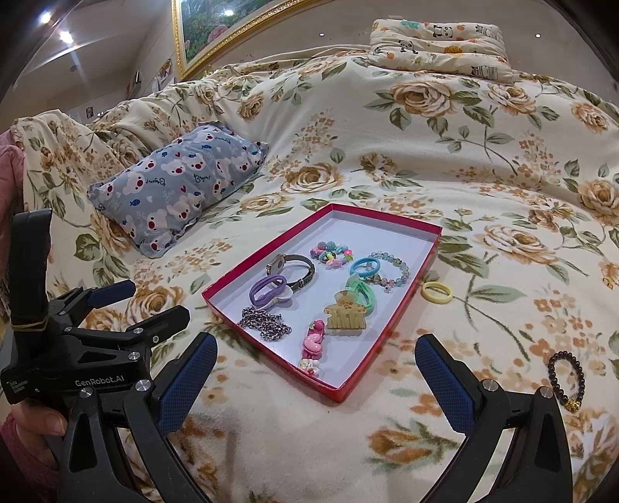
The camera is 7 inches above the bed.
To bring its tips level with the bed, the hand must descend 3 inches.
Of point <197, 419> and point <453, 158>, point <197, 419> is lower.
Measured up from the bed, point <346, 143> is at 6 inches.
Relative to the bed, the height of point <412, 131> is 7 inches.
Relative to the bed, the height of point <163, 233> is 1 inch.
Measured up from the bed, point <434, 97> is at 11 inches.
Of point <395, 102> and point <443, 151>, point <395, 102> is higher.
